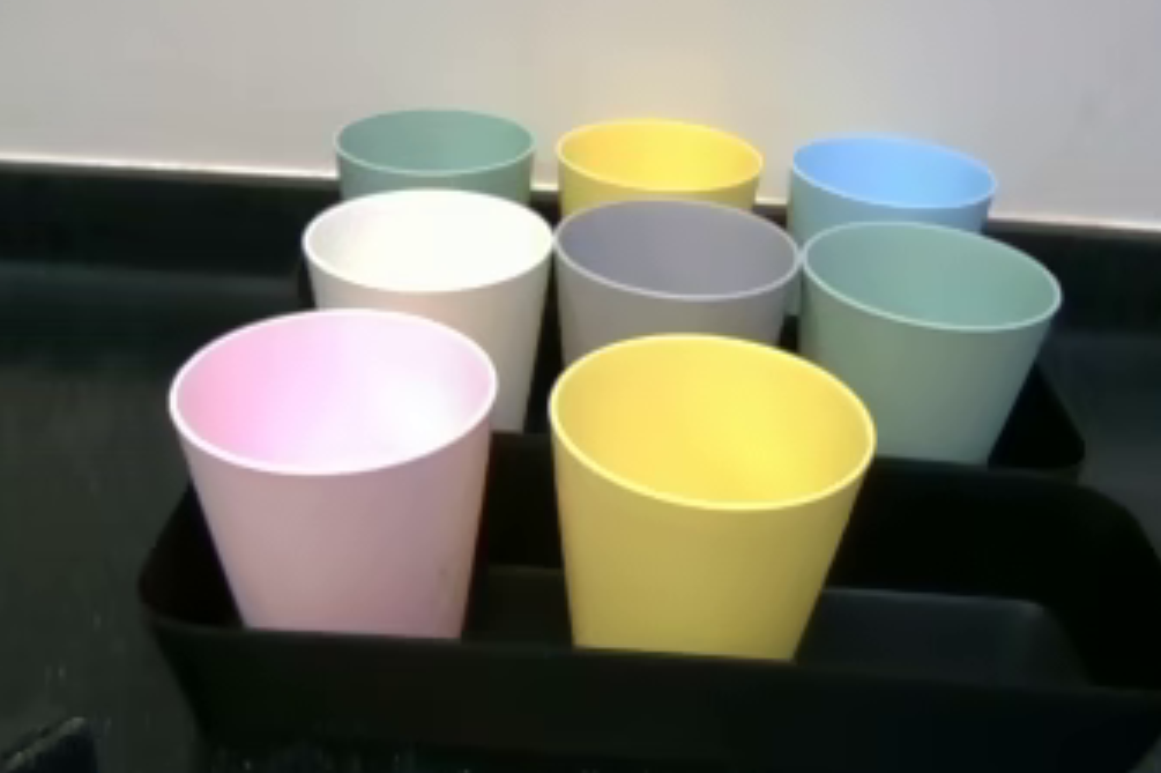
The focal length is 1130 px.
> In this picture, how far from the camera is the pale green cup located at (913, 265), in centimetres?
About 37.2 centimetres.
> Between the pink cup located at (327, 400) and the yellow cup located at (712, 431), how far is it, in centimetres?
Straight line: 10.3 centimetres.
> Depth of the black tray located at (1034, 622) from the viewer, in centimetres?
Approximately 34.0 centimetres.
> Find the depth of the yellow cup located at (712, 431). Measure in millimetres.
Estimated at 306 millimetres.
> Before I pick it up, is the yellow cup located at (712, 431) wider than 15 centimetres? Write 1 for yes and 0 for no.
0
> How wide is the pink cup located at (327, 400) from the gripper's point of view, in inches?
It's about 2.6 inches across.
